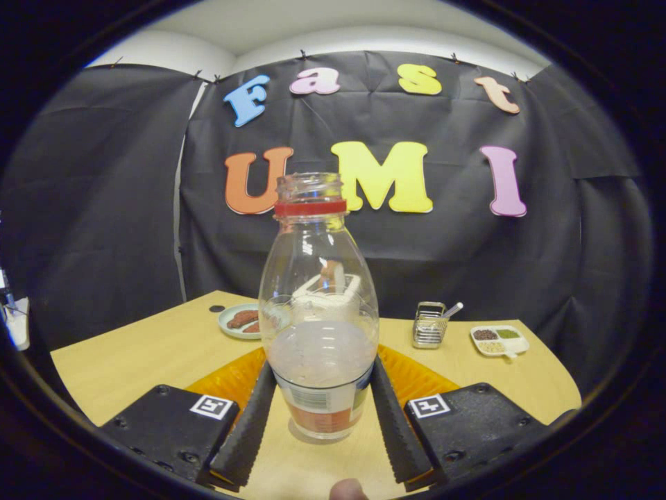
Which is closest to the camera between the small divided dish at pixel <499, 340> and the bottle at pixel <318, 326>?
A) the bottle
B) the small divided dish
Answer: A) the bottle
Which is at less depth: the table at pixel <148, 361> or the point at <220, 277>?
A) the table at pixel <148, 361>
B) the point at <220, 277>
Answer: A) the table at pixel <148, 361>
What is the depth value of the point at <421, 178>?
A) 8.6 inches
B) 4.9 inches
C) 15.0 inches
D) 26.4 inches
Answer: D) 26.4 inches
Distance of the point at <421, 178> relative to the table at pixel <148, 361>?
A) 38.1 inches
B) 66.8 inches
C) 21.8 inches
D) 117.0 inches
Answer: A) 38.1 inches
